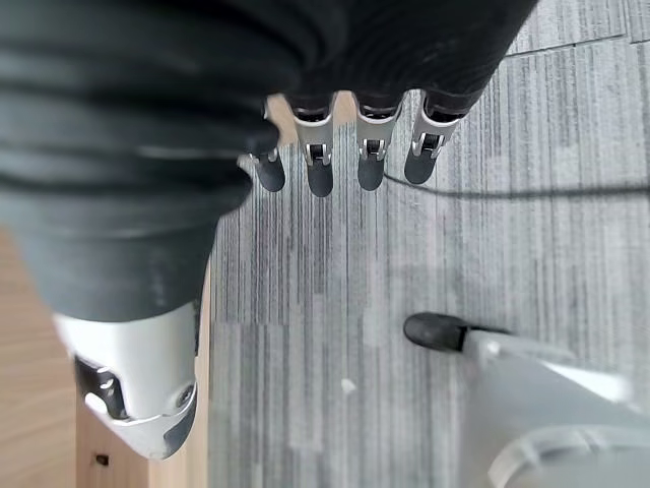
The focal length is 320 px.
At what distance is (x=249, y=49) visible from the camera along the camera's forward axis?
0.04m

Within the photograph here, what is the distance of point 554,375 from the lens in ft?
0.69

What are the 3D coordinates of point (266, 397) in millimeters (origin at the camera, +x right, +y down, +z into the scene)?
(-94, 297, 695)

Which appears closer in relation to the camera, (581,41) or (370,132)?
(370,132)

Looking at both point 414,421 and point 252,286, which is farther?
point 252,286

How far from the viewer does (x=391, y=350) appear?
1.975 ft

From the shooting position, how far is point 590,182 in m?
0.50

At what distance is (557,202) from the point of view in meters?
0.51

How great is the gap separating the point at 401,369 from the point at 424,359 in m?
0.04

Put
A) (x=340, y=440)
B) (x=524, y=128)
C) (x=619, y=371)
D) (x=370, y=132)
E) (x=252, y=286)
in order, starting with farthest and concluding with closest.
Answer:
(x=252, y=286)
(x=340, y=440)
(x=524, y=128)
(x=619, y=371)
(x=370, y=132)

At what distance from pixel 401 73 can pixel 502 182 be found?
1.890 feet

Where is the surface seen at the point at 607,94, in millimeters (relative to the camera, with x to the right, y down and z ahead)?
(476, -265, 499)

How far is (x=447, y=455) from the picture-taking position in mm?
554

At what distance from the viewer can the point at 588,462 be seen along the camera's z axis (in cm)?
14.3

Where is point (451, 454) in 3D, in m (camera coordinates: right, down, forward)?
(0.245, 0.336, 0.553)

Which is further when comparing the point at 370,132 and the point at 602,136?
the point at 602,136

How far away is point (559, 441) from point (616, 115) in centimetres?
60.1

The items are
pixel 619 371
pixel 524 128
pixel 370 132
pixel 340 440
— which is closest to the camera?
pixel 370 132

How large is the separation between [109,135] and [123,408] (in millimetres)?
61

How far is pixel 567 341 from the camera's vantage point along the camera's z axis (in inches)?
19.39

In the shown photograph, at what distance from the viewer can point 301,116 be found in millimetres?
105

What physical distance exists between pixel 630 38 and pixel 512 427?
68.9 centimetres

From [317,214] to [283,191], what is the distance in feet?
0.32
